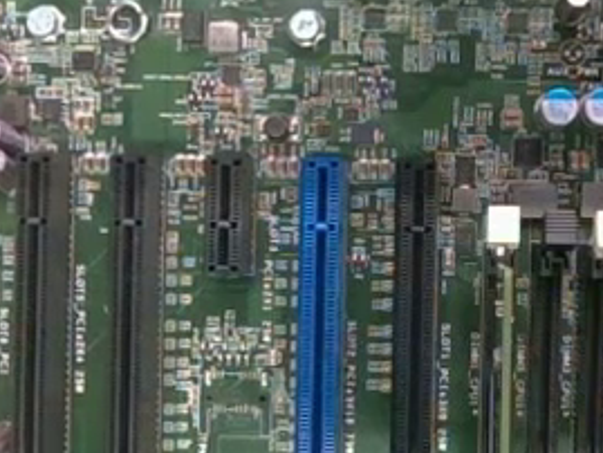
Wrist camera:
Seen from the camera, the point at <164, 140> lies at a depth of 204mm.
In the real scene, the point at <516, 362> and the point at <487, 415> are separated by 14mm, point to point.
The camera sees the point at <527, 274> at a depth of 188mm.
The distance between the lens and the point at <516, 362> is 189mm.
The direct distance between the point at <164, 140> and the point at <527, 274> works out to 86mm.
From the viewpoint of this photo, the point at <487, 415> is 191mm away.
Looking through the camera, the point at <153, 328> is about 204mm away.
